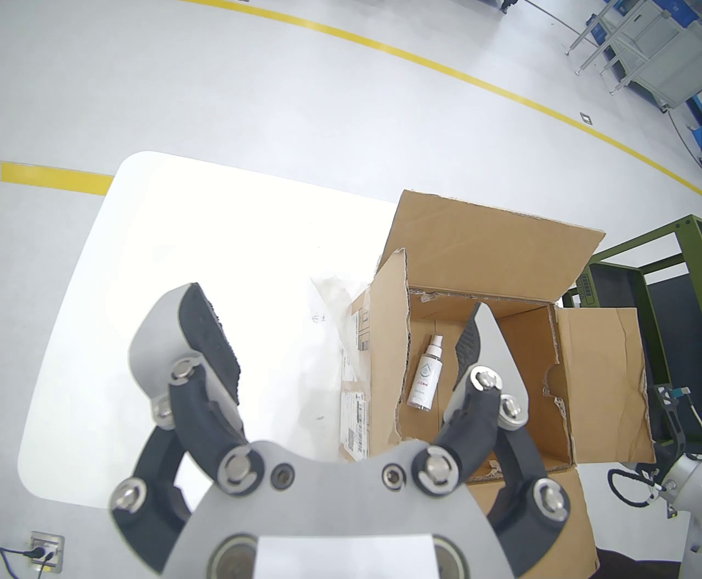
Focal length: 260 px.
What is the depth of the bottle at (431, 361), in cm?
47.2
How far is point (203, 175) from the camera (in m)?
0.503
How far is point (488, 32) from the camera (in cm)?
213.0
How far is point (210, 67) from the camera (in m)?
1.335
